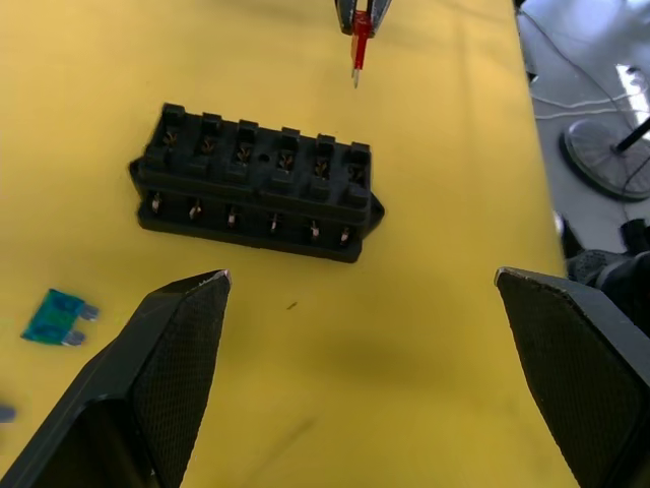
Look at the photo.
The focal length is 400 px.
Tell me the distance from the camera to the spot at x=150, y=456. 6.2 centimeters
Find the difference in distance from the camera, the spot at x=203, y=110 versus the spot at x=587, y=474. 13.8 centimeters
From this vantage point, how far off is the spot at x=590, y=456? 6.8 centimeters
